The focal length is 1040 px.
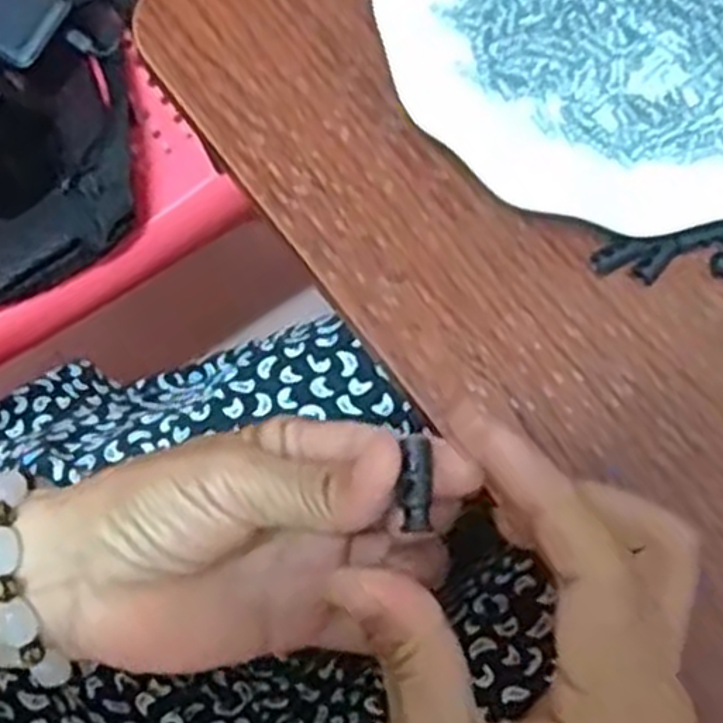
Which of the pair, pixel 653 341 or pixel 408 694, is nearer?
pixel 408 694

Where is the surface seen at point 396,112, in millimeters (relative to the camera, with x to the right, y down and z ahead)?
(13, -96, 407)

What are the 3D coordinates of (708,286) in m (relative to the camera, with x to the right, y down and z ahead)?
(0.129, -0.028, 0.396)

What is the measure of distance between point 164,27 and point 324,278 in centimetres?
12.1

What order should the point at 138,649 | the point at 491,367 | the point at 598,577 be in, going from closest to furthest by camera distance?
the point at 598,577
the point at 138,649
the point at 491,367

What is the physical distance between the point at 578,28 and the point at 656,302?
11.0 cm

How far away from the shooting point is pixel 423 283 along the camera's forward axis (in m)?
0.393

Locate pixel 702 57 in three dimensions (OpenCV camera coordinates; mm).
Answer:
(130, -116, 408)

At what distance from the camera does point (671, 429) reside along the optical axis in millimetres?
392

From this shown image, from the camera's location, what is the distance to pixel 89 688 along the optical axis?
44.7 cm

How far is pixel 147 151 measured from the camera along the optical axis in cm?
63.7

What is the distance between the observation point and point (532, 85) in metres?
0.404

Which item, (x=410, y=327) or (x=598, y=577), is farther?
(x=410, y=327)

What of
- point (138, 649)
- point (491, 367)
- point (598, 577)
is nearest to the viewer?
point (598, 577)

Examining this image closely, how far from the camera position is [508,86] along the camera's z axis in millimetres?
403

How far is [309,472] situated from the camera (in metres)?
0.286

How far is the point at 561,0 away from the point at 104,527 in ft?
0.875

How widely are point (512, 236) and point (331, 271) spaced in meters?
0.070

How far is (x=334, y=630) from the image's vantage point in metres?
0.335

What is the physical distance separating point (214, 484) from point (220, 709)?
9.00 inches

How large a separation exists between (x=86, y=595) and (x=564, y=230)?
0.220 meters

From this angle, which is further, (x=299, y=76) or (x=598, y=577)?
(x=299, y=76)

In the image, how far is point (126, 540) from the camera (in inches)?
11.36
